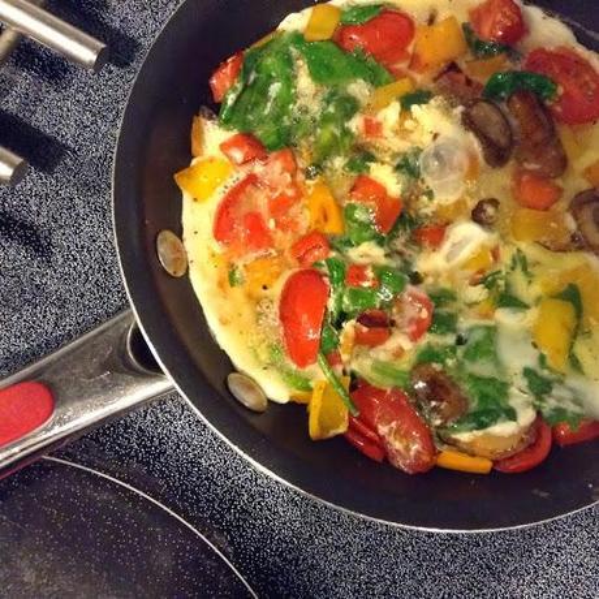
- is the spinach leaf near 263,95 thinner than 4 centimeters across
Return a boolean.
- True
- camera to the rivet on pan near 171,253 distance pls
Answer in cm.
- The camera is 50.1 centimeters from the rivet on pan near 171,253.
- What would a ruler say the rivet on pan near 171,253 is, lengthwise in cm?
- Approximately 1.9 centimeters.
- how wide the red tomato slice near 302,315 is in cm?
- My estimate is 1.7 centimeters.
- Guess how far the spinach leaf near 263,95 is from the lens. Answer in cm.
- Estimated at 51.6 centimeters.
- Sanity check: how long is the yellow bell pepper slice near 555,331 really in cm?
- Approximately 2.7 centimeters.
